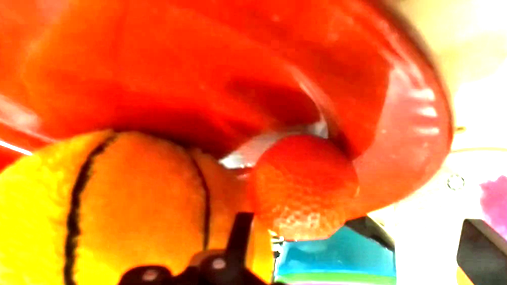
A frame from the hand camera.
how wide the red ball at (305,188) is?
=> approx. 4.1 cm
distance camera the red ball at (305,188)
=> approx. 13.4 cm
